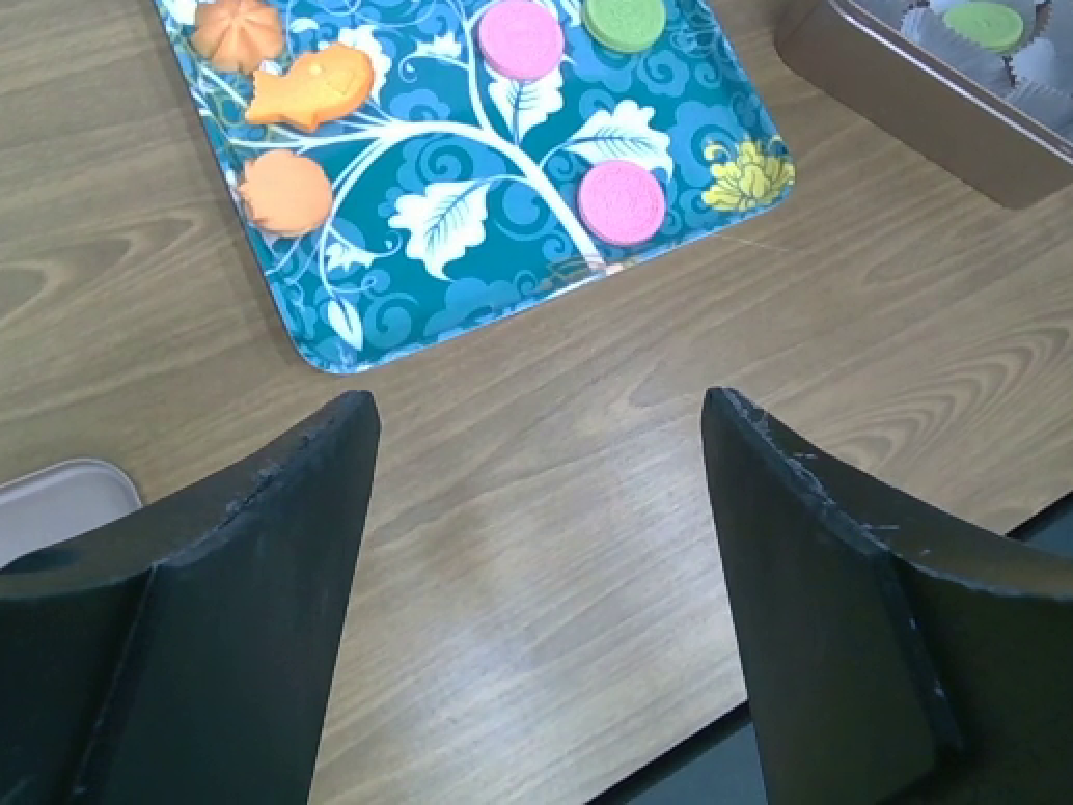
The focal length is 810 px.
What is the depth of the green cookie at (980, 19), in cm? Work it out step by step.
Real size ≈ 4.3 cm
Opposite edges: (954, 6), (1019, 39)
Apparent size = √((1019 − 954)² + (39 − 6)²) = 73 px
Depth = focal length × real size / apparent size = 810 × 4.3 / 73 = 47.7 cm
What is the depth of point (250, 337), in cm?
35.0
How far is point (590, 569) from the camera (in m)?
0.355
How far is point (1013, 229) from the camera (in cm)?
46.1
